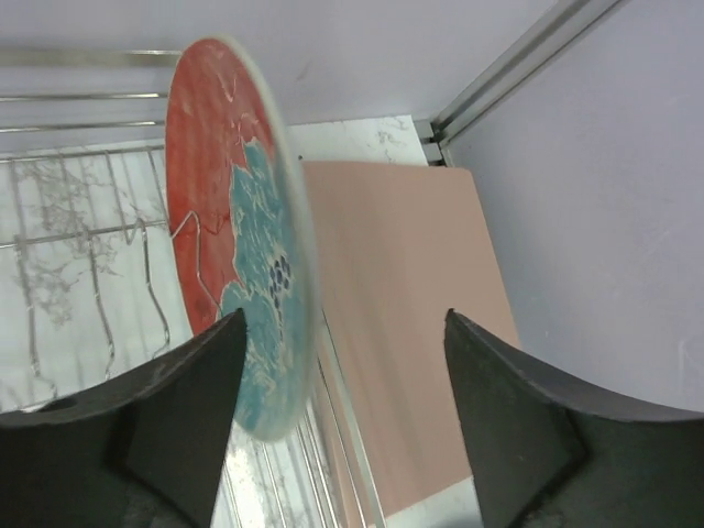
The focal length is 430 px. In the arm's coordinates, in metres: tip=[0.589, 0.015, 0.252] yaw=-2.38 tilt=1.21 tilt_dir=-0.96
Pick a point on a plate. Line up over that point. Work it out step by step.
Plate: at (233, 173)
Spot straight below the gripper: (292, 349)
Error right in the picture ≈ -0.033 m
Error up in the picture ≈ 0.094 m
Picture right, in the arm's axes = (cos(yaw), sin(yaw)) = (cos(-2.38), sin(-2.38)) = (-0.724, -0.690)
Picture up, in the arm's axes = (-sin(yaw), cos(yaw)) = (0.690, -0.724)
Move = error right × picture right + error up × picture up = -0.033 × (-0.724, -0.690) + 0.094 × (0.690, -0.724) = (0.089, -0.045) m
Goal = tip + move = (0.589, 0.015) + (0.089, -0.045) = (0.678, -0.030) m
Length of the move = √(0.089² + (-0.045)²) = 0.100 m
Lined up to begin with (within 0.02 m)? 0.100 ≥ 0.02, so no
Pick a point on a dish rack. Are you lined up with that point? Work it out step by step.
Dish rack: at (94, 308)
Spot straight below the gripper: (292, 349)
Error right in the picture ≈ -0.112 m
Error up in the picture ≈ 0.042 m
Picture right, in the arm's axes = (cos(yaw), sin(yaw)) = (cos(-2.38), sin(-2.38)) = (-0.724, -0.690)
Picture up, in the arm's axes = (-sin(yaw), cos(yaw)) = (0.690, -0.724)
Move = error right × picture right + error up × picture up = -0.112 × (-0.724, -0.690) + 0.042 × (0.690, -0.724) = (0.110, 0.047) m
Goal = tip + move = (0.589, 0.015) + (0.110, 0.047) = (0.699, 0.062) m
Length of the move = √(0.110² + 0.047²) = 0.120 m
Lined up (within 0.02 m)? 0.120 ≥ 0.02, so no
